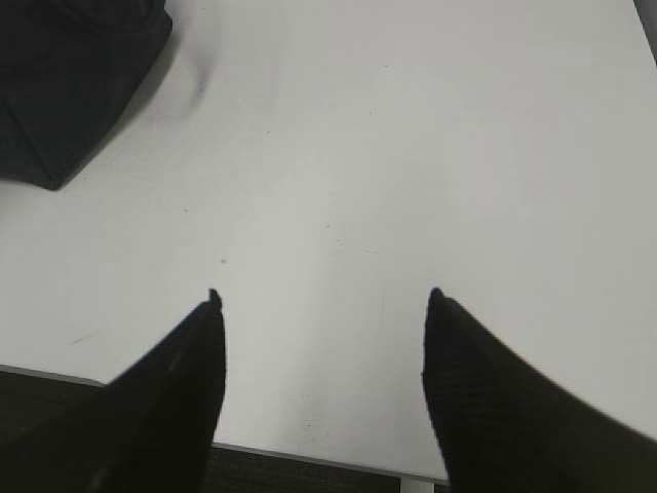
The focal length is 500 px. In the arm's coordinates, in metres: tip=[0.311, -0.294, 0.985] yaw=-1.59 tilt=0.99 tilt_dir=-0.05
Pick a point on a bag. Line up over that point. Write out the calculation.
Bag: pixel (72, 83)
Where the gripper would land: (301, 466)
Gap right in the picture ≈ -0.180 m
Gap up in the picture ≈ 0.262 m
Picture right, in the arm's axes = (cos(yaw), sin(yaw)) = (cos(-1.59), sin(-1.59)) = (-0.019, -1.000)
Picture up, in the arm's axes = (-sin(yaw), cos(yaw)) = (1.000, -0.019)
Move = gap right · picture right + gap up · picture up = -0.180 · (-0.019, -1.000) + 0.262 · (1.000, -0.019) = (0.265, 0.175) m
New position = tip + move = (0.311, -0.294) + (0.265, 0.175) = (0.576, -0.119) m
Length of the move = √(0.265² + 0.175²) = 0.318 m
Lined up already (within 0.02 m)? 0.318 ≥ 0.02, so no
